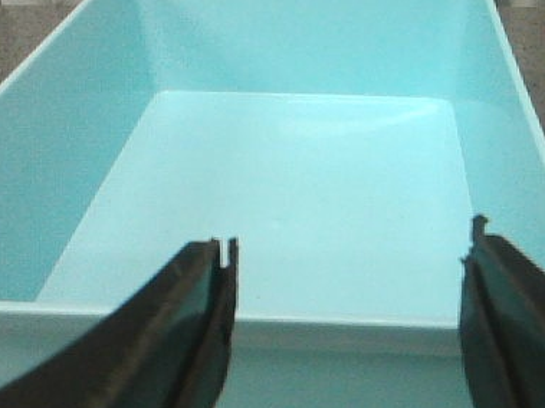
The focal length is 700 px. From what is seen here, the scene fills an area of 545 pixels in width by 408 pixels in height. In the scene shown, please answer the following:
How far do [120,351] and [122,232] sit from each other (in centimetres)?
32.6

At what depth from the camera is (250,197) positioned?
418 mm

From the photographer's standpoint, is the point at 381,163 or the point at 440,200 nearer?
the point at 440,200

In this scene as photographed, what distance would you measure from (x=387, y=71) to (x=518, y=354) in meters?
0.414

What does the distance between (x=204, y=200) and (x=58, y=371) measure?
1.121 ft

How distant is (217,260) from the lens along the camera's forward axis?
4.34 inches

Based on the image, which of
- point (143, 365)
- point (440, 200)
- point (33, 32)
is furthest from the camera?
point (33, 32)

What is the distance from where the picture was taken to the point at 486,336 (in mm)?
102

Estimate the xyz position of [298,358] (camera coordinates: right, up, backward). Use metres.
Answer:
(0.008, -0.046, -0.220)

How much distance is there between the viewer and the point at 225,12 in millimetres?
476

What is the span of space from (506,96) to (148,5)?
266 mm

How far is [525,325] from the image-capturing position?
0.087 metres

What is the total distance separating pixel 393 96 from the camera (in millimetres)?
499

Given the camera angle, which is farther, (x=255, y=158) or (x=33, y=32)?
(x=33, y=32)

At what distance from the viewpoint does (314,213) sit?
1.324 ft

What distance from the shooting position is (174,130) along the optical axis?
19.02 inches

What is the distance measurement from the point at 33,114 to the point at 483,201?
0.230m

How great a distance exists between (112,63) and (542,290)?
0.388 metres

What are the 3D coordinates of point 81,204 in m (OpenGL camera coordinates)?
(-0.106, 0.001, -0.409)

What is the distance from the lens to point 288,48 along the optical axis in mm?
487

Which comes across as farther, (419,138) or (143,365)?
(419,138)

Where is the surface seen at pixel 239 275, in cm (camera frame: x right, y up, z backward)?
(-1.6, -3.6, -36.8)

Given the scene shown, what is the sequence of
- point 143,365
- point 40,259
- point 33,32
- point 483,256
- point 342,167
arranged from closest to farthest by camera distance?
point 143,365 → point 483,256 → point 40,259 → point 342,167 → point 33,32
